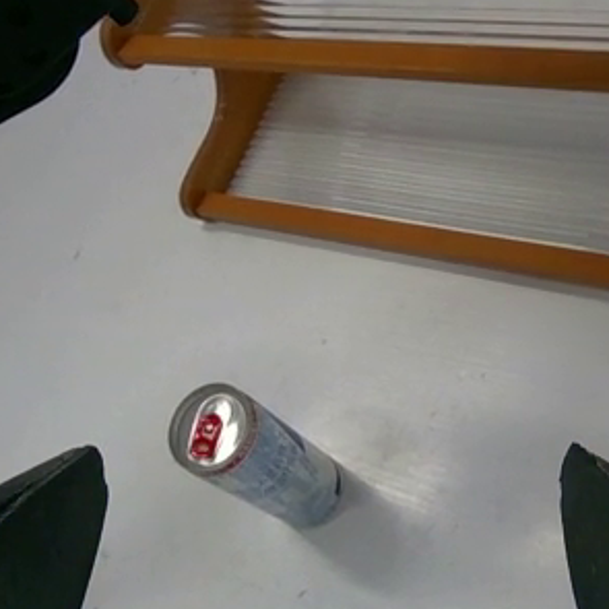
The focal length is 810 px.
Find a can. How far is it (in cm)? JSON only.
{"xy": [228, 440], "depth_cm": 43.3}
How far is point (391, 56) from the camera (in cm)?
46.3
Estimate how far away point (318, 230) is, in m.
0.614
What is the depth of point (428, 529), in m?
0.512
